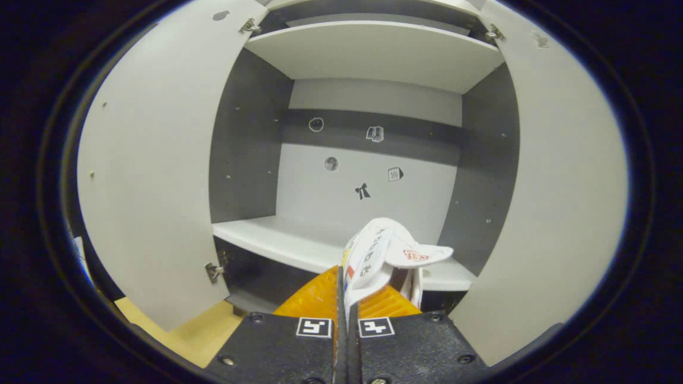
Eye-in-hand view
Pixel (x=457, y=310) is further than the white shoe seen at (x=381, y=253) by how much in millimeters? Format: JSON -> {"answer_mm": 74}
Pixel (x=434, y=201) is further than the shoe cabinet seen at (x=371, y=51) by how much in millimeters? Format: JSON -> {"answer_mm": 163}
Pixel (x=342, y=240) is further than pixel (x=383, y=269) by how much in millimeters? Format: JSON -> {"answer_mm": 288}
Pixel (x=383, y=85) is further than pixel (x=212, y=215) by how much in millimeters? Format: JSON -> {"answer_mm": 125}
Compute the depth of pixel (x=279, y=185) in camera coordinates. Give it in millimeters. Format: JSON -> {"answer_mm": 551}
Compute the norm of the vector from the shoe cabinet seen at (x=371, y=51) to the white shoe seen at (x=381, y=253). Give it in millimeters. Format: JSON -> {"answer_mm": 416}
